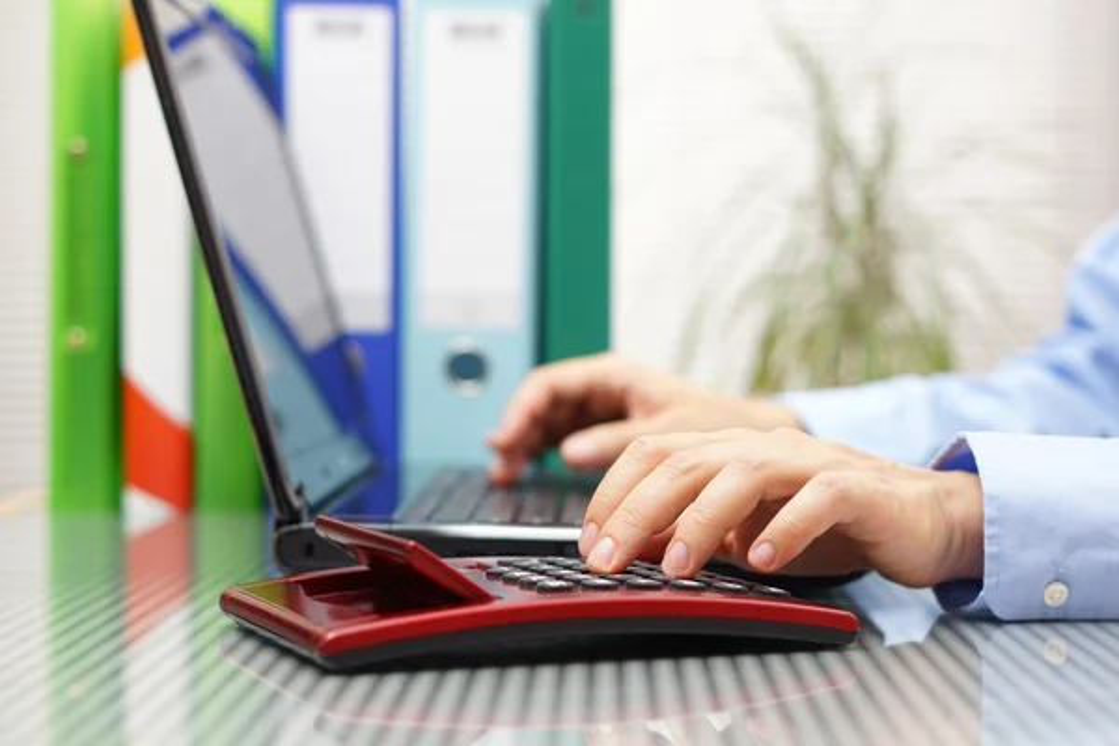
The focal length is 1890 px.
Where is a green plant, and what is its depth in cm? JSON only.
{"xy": [856, 258], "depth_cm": 148.3}
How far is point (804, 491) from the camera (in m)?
0.564
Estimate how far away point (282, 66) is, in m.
0.874
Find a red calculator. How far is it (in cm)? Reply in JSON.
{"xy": [506, 607], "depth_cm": 51.4}
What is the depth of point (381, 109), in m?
0.870
